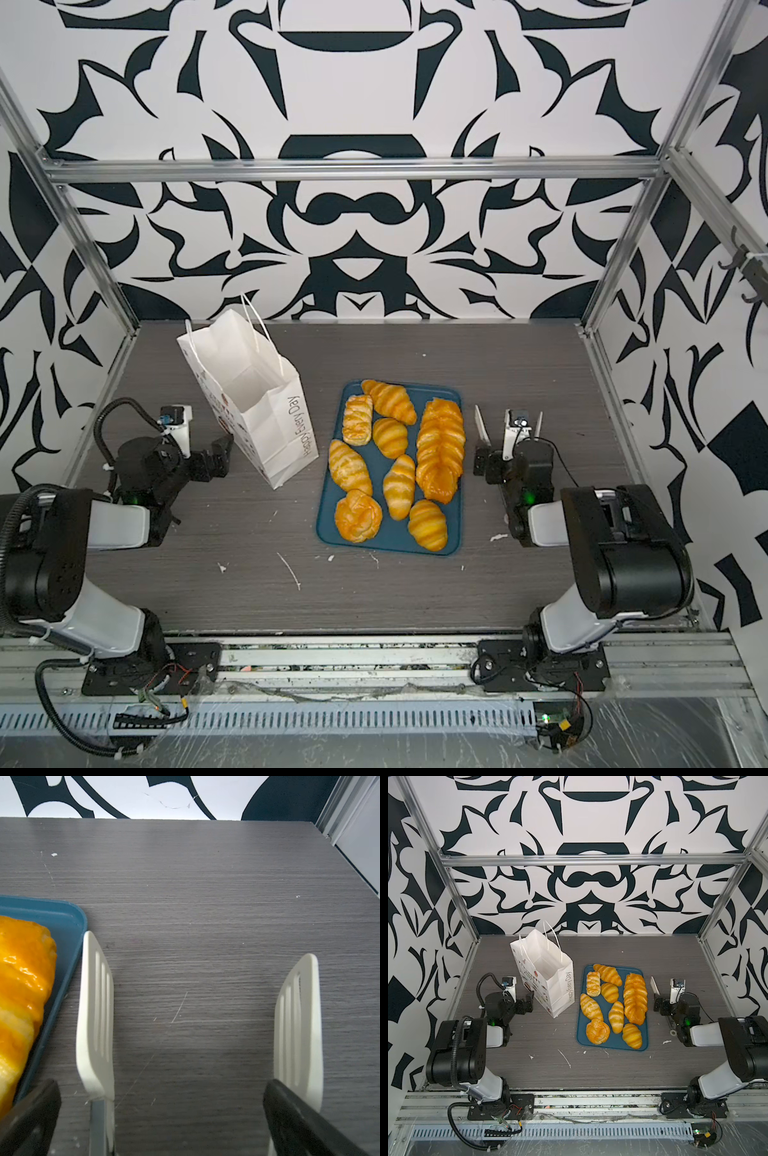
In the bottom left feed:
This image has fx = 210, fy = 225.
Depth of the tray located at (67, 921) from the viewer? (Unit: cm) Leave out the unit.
19.4
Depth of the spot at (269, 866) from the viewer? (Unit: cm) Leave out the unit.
30.4
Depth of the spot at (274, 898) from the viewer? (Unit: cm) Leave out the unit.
26.2
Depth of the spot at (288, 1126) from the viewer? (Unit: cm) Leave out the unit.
8.1
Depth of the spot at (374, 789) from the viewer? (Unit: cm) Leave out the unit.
35.3
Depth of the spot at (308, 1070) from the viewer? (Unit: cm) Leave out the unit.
9.9
